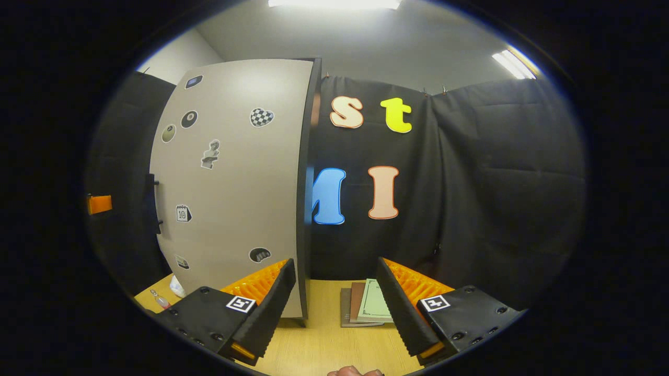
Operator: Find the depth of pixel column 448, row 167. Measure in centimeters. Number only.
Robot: 71.5
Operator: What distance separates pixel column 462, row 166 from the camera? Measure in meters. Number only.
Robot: 0.649
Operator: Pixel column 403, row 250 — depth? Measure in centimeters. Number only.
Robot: 84.7
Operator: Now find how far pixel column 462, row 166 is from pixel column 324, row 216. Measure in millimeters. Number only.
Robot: 759
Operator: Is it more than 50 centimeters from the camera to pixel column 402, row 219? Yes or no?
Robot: Yes
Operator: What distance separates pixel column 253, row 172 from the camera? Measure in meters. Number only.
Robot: 0.260
